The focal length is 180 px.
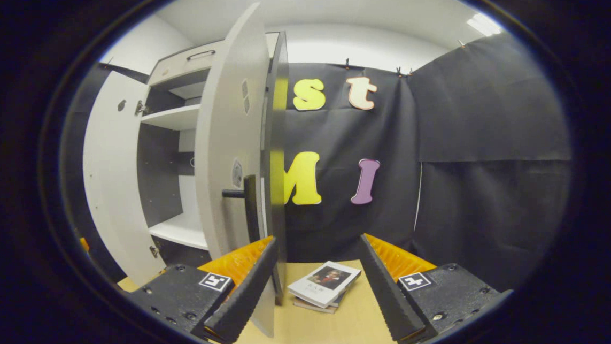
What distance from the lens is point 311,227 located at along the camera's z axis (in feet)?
3.015

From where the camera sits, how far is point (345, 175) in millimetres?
891

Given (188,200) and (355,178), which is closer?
(188,200)

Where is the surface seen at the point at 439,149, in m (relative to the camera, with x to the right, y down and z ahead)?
(0.691, -0.133, 0.674)

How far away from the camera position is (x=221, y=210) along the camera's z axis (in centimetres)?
15.9

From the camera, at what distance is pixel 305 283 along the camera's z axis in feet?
1.723

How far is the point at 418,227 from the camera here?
0.817m

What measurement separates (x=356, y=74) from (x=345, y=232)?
110.3cm

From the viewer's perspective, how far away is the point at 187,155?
24.40 inches

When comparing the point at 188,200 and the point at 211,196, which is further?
the point at 188,200

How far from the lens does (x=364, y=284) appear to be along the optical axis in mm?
608

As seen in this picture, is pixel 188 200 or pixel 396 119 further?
pixel 396 119

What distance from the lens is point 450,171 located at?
61.4 centimetres

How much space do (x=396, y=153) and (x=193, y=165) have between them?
1030 millimetres

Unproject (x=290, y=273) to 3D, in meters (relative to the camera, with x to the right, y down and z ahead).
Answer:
(-0.082, 0.572, 0.712)

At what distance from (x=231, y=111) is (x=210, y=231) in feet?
0.507

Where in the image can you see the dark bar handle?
(251, 202)

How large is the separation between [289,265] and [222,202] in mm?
816
